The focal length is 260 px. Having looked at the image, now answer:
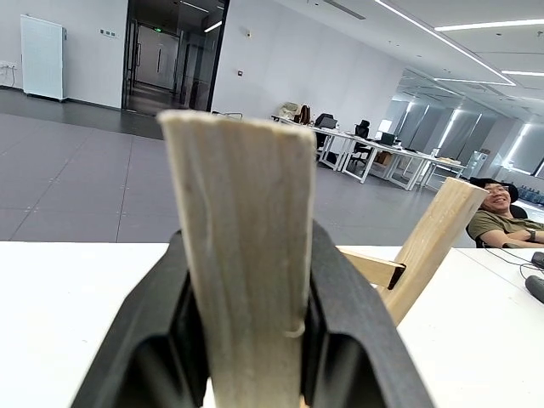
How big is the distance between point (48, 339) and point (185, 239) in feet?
0.953

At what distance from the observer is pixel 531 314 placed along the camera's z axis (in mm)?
540

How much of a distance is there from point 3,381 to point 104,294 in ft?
0.377

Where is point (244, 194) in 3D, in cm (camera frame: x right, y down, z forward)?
(-0.6, -0.5, 5.5)

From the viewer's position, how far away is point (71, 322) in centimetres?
26.6

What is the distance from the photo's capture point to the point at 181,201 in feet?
0.180

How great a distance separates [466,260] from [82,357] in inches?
33.74

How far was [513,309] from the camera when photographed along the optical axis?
0.542 metres

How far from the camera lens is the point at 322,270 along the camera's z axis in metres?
0.063

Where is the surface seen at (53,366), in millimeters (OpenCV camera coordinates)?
(-190, 134, 224)

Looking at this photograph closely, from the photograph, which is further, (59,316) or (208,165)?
(59,316)

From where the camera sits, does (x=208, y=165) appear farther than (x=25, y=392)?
No

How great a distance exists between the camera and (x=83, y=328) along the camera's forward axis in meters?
0.264

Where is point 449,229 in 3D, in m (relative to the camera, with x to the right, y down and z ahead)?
(0.121, 0.009, 0.175)

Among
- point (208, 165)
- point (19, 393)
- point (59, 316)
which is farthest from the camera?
point (59, 316)

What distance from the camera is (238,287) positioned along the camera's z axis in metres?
0.059

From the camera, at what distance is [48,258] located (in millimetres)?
331

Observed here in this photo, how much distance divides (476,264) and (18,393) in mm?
921

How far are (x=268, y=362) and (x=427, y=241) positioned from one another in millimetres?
167

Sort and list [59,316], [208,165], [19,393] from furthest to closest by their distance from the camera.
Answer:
[59,316] > [19,393] > [208,165]

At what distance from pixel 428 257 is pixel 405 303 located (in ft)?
0.132

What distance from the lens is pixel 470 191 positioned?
0.166 meters
